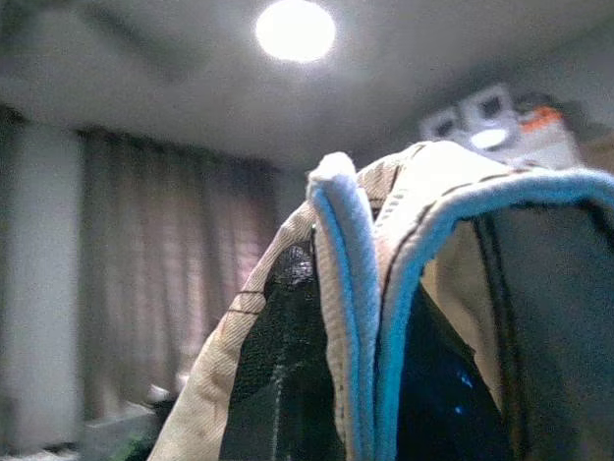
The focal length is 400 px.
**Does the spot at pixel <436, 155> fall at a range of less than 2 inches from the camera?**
no

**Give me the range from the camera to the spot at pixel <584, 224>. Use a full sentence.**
The depth at the spot at pixel <584, 224> is 2.5 inches.

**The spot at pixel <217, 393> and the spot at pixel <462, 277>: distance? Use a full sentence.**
In the real scene, the spot at pixel <217, 393> and the spot at pixel <462, 277> are separated by 2.6 inches, point to point.

